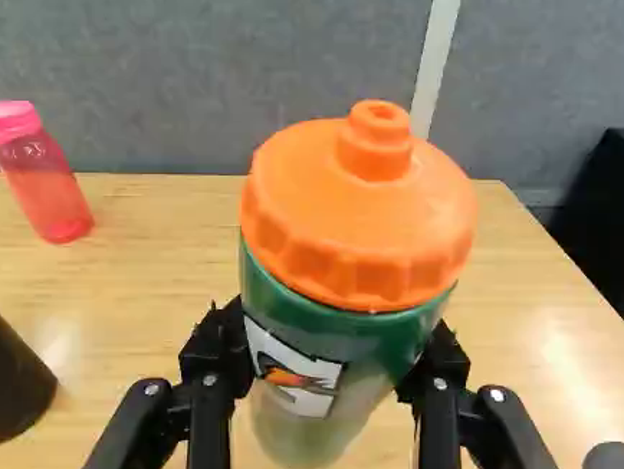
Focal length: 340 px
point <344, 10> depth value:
20 inches
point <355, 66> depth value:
21 inches
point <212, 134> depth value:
24 inches
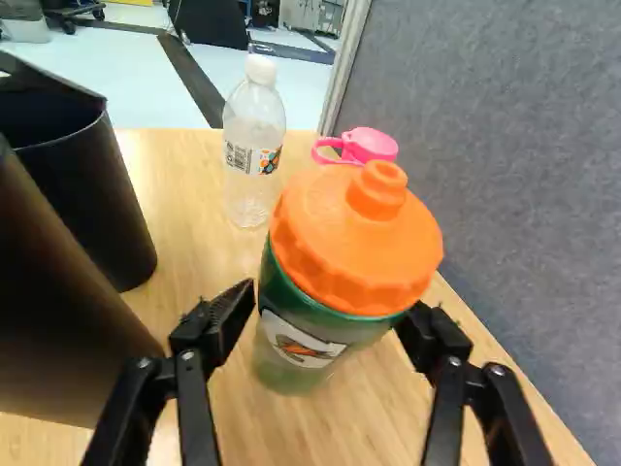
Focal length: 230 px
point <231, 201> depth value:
12 inches
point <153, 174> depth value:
14 inches
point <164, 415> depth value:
7 inches
